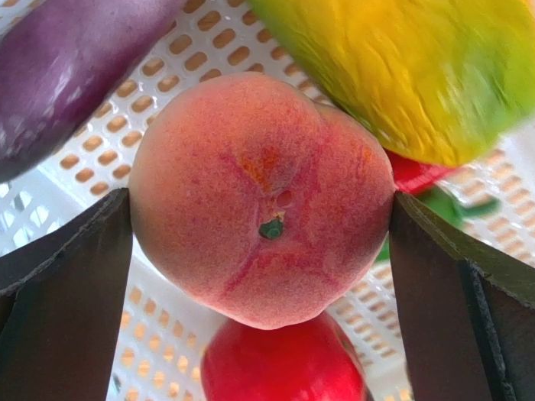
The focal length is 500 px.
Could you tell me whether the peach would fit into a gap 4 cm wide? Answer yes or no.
no
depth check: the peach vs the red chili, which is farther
red chili
